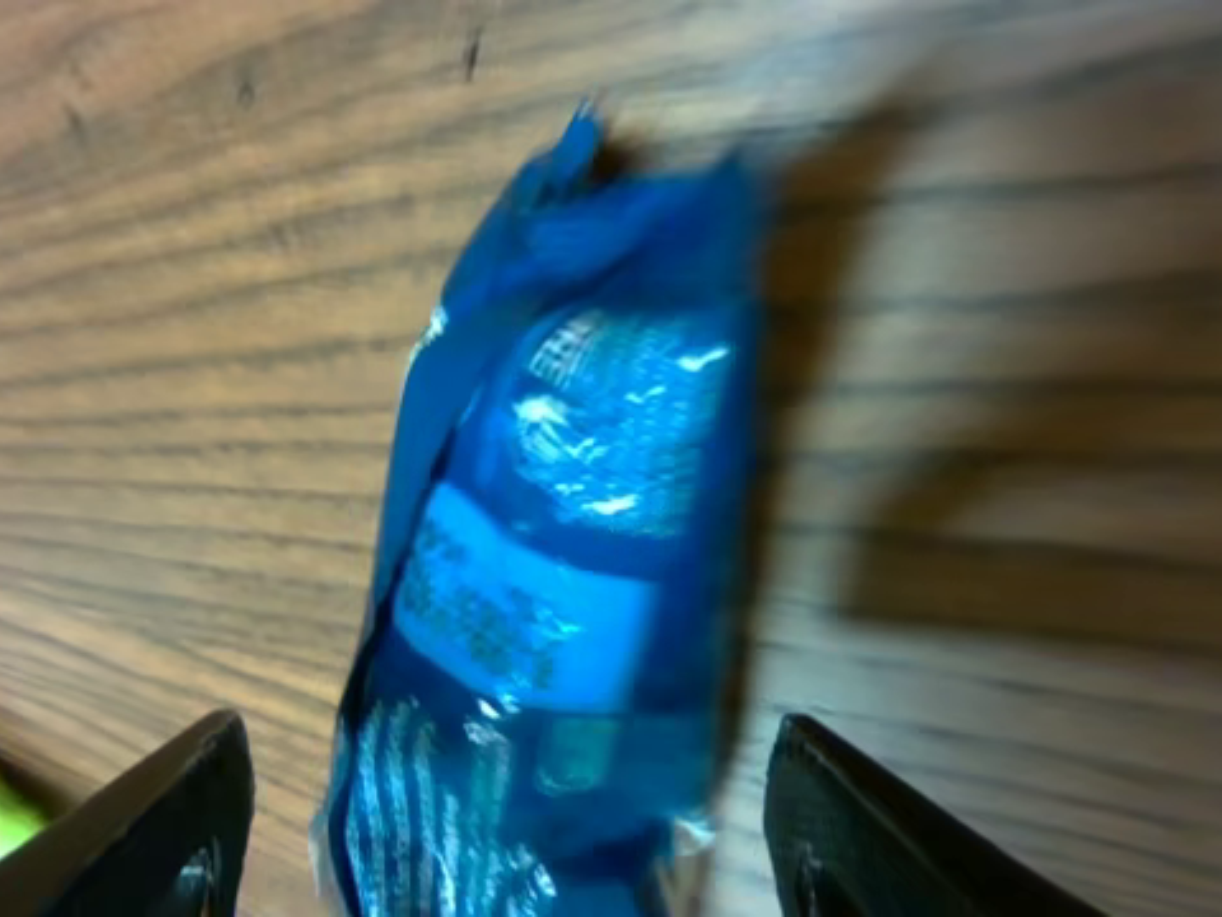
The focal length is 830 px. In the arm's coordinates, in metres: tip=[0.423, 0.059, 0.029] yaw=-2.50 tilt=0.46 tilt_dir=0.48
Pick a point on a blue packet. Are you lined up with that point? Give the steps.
Blue packet: pixel (563, 561)
Spot straight below the gripper: (510, 745)
Gap right in the picture ≈ 0.005 m
Gap up in the picture ≈ 0.024 m
Picture right, in the arm's axes = (cos(yaw), sin(yaw)) = (cos(-2.50), sin(-2.50)) = (-0.801, -0.598)
Picture up, in the arm's axes = (-sin(yaw), cos(yaw)) = (0.598, -0.801)
Move = gap right * picture right + gap up * picture up = 0.005 * (-0.801, -0.598) + 0.024 * (0.598, -0.801) = (0.010, -0.022) m
New position = tip + move = (0.423, 0.059) + (0.010, -0.022) = (0.433, 0.037) m
Distance to move = sqrt(0.010^2 + (-0.022)^2) = 0.024 m
Lined up (within 0.02 m)? 0.024 >= 0.02, so no
